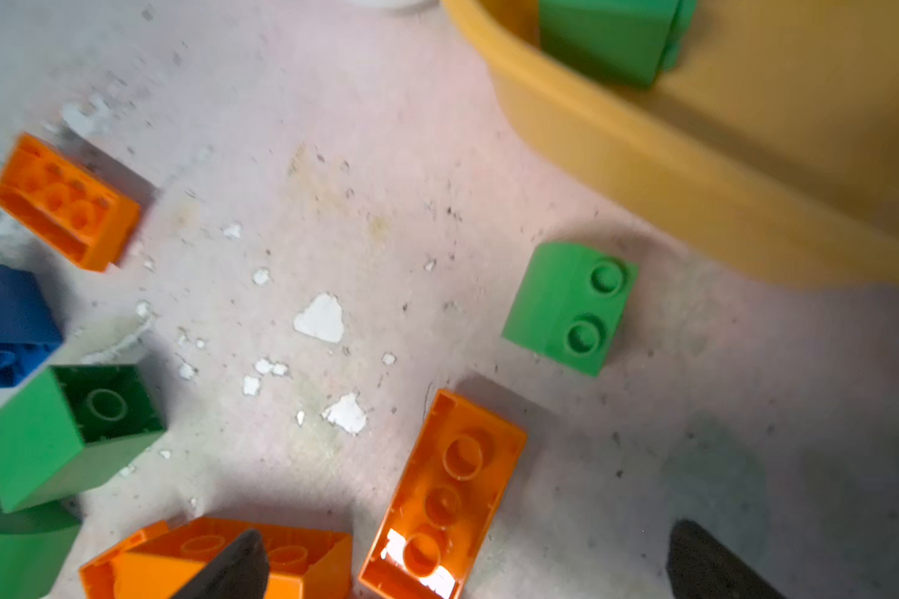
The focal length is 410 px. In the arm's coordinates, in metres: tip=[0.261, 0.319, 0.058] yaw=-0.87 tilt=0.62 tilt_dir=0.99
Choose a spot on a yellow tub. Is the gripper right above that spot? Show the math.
Yellow tub: at (829, 148)
Where the gripper would land: (484, 494)
Gap right in the picture ≈ 0.110 m
Gap up in the picture ≈ 0.101 m
Picture right, in the arm's axes = (cos(yaw), sin(yaw)) = (cos(-0.87), sin(-0.87)) = (0.645, -0.764)
Picture up, in the arm's axes = (-sin(yaw), cos(yaw)) = (0.764, 0.645)
Move = gap right · picture right + gap up · picture up = 0.110 · (0.645, -0.764) + 0.101 · (0.764, 0.645) = (0.148, -0.019) m
Target = tip + move = (0.261, 0.319) + (0.148, -0.019) = (0.409, 0.300) m
Length of the move = √(0.148² + (-0.019)²) = 0.149 m
Lined up (within 0.02 m)? 0.149 ≥ 0.02, so no
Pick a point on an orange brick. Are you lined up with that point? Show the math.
Orange brick: at (467, 451)
Where the gripper would land: (484, 494)
Gap right in the picture ≈ -0.005 m
Gap up in the picture ≈ 0.012 m
Picture right, in the arm's axes = (cos(yaw), sin(yaw)) = (cos(-0.87), sin(-0.87)) = (0.645, -0.764)
Picture up, in the arm's axes = (-sin(yaw), cos(yaw)) = (0.764, 0.645)
Move = gap right · picture right + gap up · picture up = -0.005 · (0.645, -0.764) + 0.012 · (0.764, 0.645) = (0.006, 0.012) m
Target = tip + move = (0.261, 0.319) + (0.006, 0.012) = (0.267, 0.331) m
Length of the move = √(0.006² + 0.012²) = 0.013 m
Lined up (within 0.02 m)? 0.013 < 0.02, so yes
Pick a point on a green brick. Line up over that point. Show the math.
Green brick: at (72, 427)
Where the gripper would land: (484, 494)
Gap right in the picture ≈ -0.136 m
Gap up in the picture ≈ 0.020 m
Picture right, in the arm's axes = (cos(yaw), sin(yaw)) = (cos(-0.87), sin(-0.87)) = (0.645, -0.764)
Picture up, in the arm's axes = (-sin(yaw), cos(yaw)) = (0.764, 0.645)
Move = gap right · picture right + gap up · picture up = -0.136 · (0.645, -0.764) + 0.020 · (0.764, 0.645) = (-0.072, 0.117) m
Target = tip + move = (0.261, 0.319) + (-0.072, 0.117) = (0.189, 0.436) m
Length of the move = √((-0.072)² + 0.117²) = 0.137 m
Lined up before the move (within 0.02 m)? 0.137 ≥ 0.02, so no
